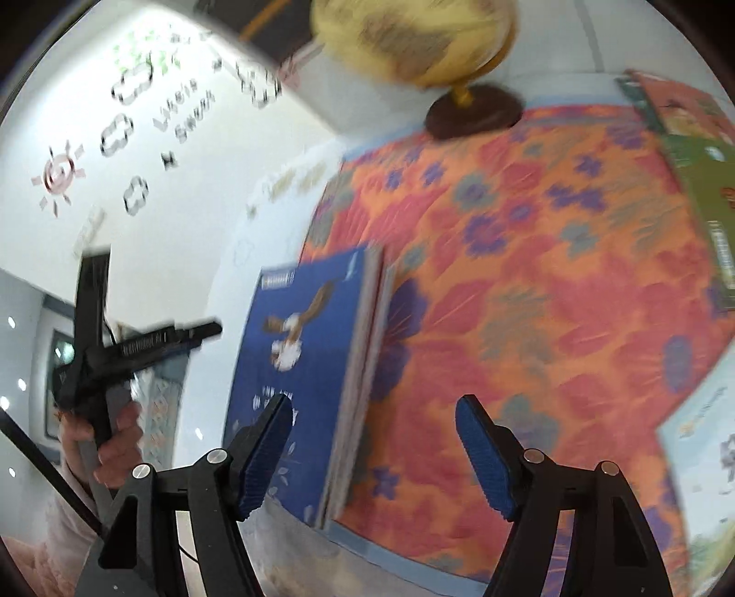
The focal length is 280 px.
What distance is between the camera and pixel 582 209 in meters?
0.16

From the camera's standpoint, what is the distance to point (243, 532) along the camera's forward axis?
263 millimetres

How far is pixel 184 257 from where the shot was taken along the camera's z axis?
1.15 metres

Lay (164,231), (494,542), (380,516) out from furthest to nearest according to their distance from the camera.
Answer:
(164,231) > (380,516) > (494,542)

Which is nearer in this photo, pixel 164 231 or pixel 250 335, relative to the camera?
pixel 250 335

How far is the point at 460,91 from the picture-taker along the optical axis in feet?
0.81

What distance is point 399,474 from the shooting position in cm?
18.6

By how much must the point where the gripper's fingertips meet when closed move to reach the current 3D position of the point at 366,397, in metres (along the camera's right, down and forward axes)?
(-0.004, 0.020, 0.086)

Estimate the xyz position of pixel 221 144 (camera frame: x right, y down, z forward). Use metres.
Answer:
(-0.842, -1.021, 1.198)

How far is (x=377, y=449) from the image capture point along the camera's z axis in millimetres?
203

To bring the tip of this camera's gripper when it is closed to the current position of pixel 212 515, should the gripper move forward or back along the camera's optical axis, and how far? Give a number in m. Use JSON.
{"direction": "back", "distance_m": 0.081}

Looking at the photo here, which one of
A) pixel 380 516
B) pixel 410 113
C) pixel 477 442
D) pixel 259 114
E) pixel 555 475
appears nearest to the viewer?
pixel 555 475

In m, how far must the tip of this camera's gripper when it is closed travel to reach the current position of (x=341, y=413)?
0.08

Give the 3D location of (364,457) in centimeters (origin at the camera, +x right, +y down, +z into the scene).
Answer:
(-0.4, 10.5, 20.7)

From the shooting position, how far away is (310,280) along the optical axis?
261 mm

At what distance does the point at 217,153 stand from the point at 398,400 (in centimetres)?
165.7

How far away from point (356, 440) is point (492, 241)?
0.19m

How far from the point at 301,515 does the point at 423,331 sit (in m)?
0.18

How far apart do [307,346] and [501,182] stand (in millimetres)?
225

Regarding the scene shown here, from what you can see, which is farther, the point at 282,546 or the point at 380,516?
the point at 282,546

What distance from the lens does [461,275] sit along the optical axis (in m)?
0.21

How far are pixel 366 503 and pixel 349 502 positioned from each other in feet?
0.06

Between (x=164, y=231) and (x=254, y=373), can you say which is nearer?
(x=254, y=373)

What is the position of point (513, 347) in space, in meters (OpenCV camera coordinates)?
(0.095, 0.015, 0.169)

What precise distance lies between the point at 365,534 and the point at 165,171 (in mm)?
1623

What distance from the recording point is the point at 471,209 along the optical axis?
8.64 inches

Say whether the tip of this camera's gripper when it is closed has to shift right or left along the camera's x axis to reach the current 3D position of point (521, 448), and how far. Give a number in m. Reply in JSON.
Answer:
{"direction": "right", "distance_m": 0.047}
